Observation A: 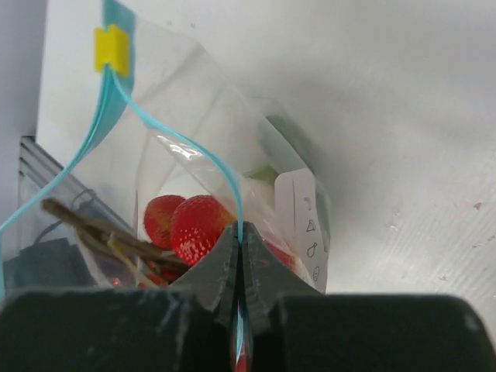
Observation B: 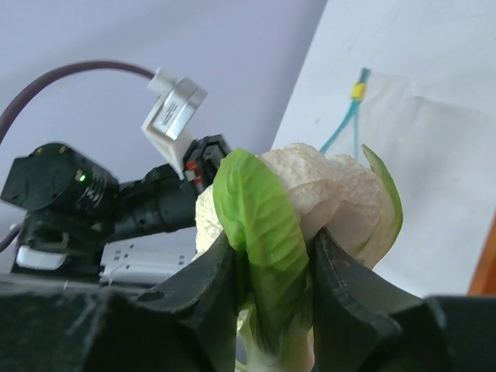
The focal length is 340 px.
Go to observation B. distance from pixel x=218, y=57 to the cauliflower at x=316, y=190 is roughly 30.3 in
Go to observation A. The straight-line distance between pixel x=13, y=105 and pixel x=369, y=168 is 23.8 in.
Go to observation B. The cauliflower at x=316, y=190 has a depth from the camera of 4.8 in.
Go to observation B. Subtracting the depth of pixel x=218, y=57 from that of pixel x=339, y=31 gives -4.3 in.
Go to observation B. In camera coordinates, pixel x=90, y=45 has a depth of 28.9 in.
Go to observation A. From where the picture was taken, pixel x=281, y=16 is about 11.4 in away.
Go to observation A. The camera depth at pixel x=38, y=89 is 23.0 in.
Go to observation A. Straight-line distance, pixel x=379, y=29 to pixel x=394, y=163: 4.0 in.
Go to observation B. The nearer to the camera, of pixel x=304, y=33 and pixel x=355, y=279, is pixel x=355, y=279.
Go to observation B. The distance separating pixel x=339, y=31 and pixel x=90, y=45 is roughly 20.8 in.
